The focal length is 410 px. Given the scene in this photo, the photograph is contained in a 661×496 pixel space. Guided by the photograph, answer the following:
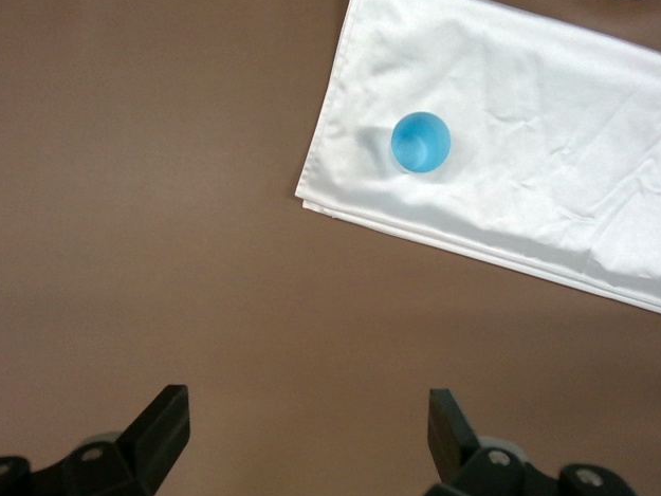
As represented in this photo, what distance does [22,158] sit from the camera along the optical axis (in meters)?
0.589

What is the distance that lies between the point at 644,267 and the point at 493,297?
22.9cm

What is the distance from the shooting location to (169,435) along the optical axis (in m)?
0.134

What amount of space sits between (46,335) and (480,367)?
65.2 cm

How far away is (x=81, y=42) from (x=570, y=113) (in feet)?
2.298

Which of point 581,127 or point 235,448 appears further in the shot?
point 235,448

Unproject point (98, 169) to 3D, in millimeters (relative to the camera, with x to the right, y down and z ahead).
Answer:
(-333, -113, 591)

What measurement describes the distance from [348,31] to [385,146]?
0.165 metres

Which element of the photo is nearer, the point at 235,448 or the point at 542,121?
the point at 542,121

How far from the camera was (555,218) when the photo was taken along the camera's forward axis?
1.941 ft

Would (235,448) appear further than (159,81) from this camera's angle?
Yes

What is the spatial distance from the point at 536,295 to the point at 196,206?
51.7 centimetres

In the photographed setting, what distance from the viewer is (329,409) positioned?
0.617m

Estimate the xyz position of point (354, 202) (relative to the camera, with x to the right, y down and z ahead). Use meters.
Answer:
(0.035, -0.065, 0.588)

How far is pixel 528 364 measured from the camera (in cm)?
61.0

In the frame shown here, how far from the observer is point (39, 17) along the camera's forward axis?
57.5 centimetres

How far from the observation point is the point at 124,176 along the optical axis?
0.591 meters

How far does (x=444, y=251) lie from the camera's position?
0.597 metres

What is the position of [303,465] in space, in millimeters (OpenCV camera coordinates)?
(-42, 335, 624)

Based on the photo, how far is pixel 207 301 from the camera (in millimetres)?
605

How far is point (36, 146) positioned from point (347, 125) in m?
0.446
